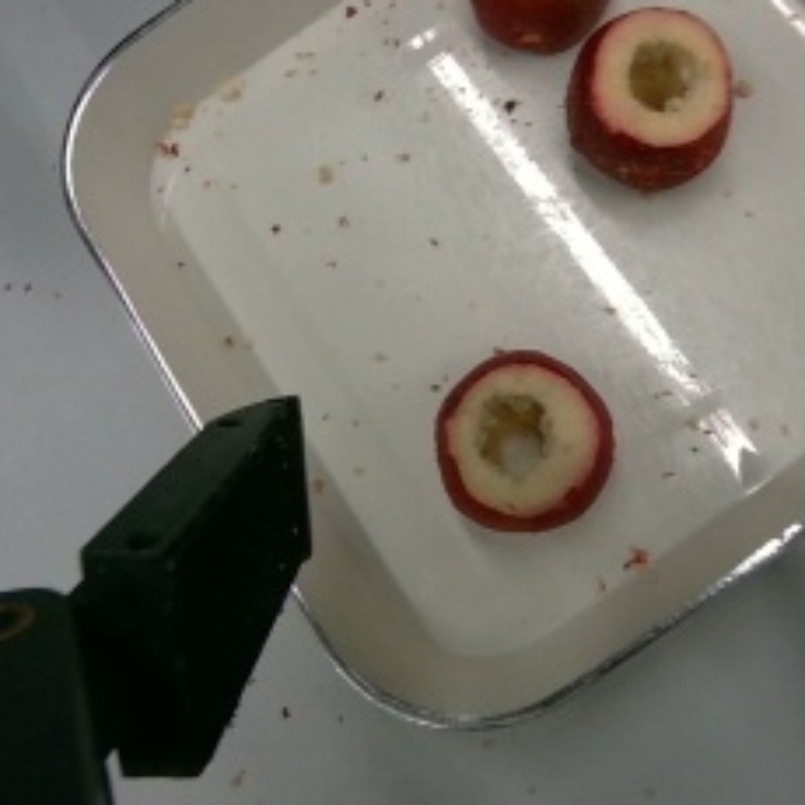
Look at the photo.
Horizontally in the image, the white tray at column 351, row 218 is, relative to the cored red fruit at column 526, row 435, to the left.
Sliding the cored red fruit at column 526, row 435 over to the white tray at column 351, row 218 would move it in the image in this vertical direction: up.
